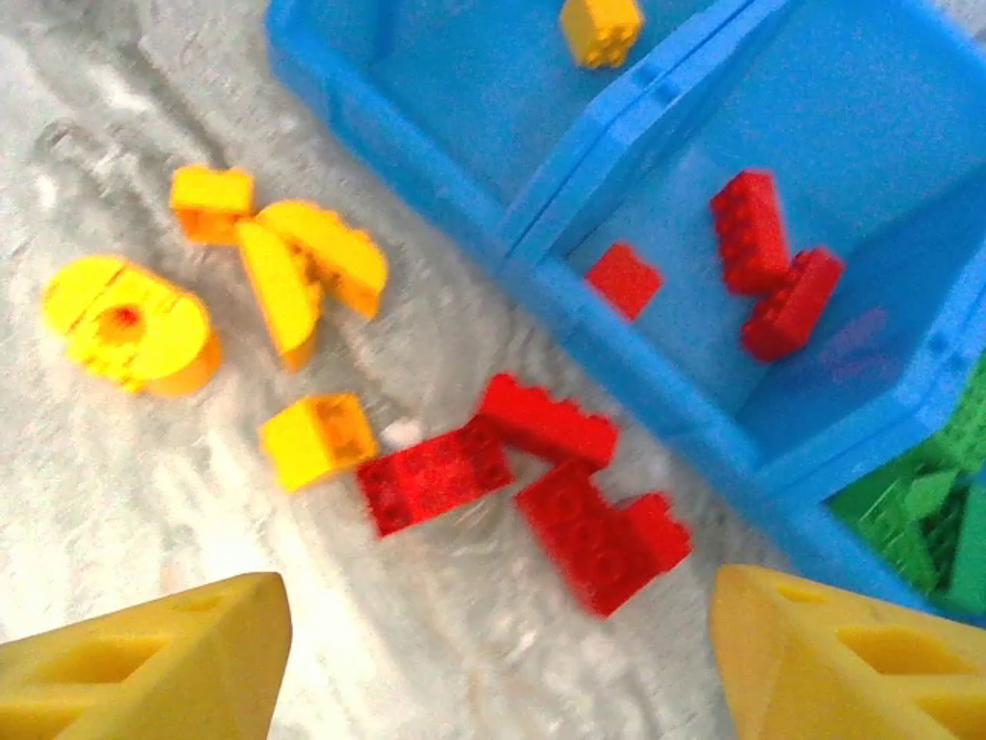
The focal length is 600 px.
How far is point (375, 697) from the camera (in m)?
0.24
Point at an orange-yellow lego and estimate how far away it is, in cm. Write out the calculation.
Pixel: (134, 330)
Edges: (108, 376), (158, 277)
Span in the image = √((158 - 108)² + (376 - 277)²) = 111 px
True span ≈ 4.4 cm
Depth = focal length × true span / span in the image = 600 × 4.4 / 111 = 23.8 cm
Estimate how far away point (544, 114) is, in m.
0.36
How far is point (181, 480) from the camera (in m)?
0.25
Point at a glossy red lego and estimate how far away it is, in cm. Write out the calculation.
Pixel: (539, 424)
Edges: (482, 398), (611, 453)
Span in the image = √((611 - 482)² + (453 - 398)²) = 140 px
True span ≈ 6.3 cm
Depth = focal length × true span / span in the image = 600 × 6.3 / 140 = 27.0 cm
